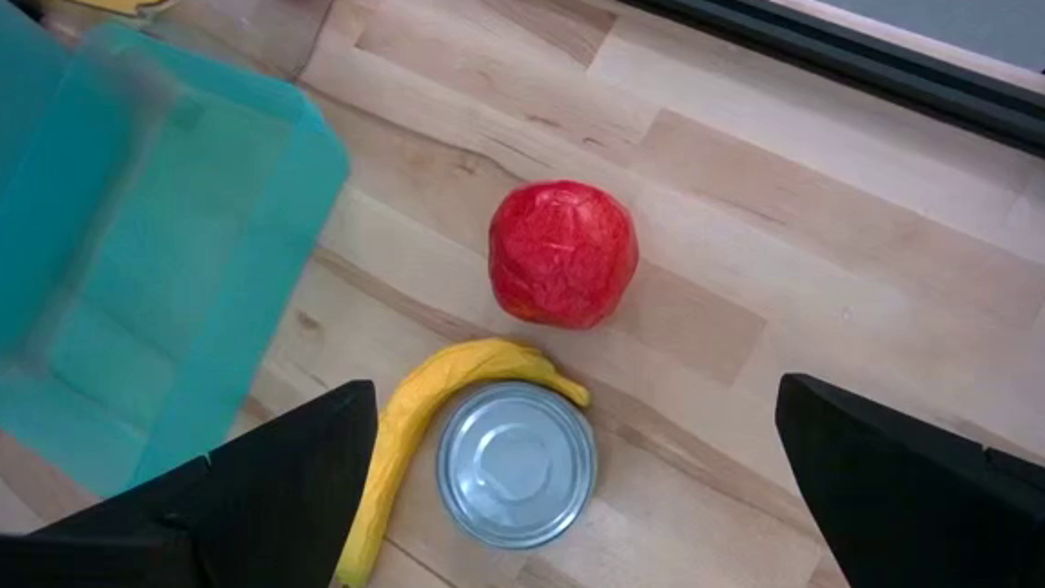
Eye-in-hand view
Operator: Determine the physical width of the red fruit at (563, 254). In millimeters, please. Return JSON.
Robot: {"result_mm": 74}
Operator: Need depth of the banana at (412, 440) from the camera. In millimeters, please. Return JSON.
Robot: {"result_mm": 330}
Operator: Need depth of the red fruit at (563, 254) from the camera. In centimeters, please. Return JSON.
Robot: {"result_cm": 28}
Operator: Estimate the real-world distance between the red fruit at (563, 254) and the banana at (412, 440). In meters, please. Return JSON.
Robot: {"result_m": 0.14}
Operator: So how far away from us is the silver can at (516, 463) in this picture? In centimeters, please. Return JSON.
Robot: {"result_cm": 31}
